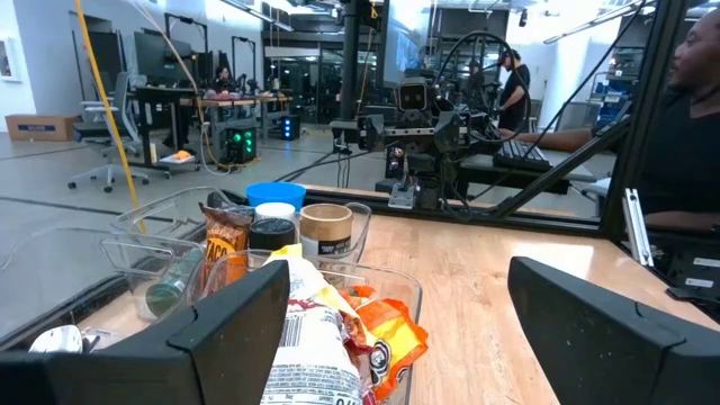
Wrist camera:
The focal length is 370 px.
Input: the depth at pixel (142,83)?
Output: ~370.2 cm
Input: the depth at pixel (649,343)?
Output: ~6.0 cm
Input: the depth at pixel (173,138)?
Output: ~427.4 cm
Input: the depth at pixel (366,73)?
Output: ~118.1 cm
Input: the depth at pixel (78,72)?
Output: ~490.0 cm
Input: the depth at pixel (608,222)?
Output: ~70.7 cm
